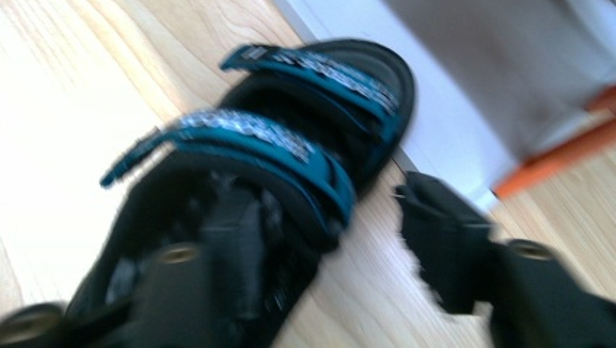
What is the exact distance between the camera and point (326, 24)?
192 millimetres

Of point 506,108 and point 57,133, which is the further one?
point 506,108

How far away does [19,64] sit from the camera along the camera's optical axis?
0.155 metres

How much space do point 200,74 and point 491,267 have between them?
0.535 ft

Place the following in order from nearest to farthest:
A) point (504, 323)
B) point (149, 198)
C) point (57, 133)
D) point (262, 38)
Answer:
point (504, 323), point (149, 198), point (57, 133), point (262, 38)

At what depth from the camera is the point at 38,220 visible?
5.46 inches

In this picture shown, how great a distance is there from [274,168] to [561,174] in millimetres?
219

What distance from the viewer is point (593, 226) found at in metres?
0.206

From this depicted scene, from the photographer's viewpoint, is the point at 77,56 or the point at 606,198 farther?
the point at 606,198

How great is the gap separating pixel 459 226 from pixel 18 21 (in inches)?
8.73

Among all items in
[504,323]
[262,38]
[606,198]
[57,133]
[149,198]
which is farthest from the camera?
[606,198]

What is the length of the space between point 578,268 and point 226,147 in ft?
0.746

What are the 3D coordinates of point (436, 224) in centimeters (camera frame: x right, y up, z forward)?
(3.2, -1.3, 7.8)

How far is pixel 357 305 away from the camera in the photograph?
0.523 ft

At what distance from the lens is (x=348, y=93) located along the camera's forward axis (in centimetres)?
11.2

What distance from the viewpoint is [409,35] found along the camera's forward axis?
0.664ft

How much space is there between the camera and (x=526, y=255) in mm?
64

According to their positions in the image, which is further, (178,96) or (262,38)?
(262,38)

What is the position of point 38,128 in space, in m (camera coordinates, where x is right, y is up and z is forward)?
(-0.128, 0.022, 0.149)

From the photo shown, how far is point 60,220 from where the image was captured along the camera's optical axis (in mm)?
140

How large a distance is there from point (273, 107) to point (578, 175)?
22.0 cm

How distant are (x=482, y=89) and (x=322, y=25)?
0.110 m

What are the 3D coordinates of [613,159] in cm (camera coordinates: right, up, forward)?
(21.9, 1.0, 22.6)
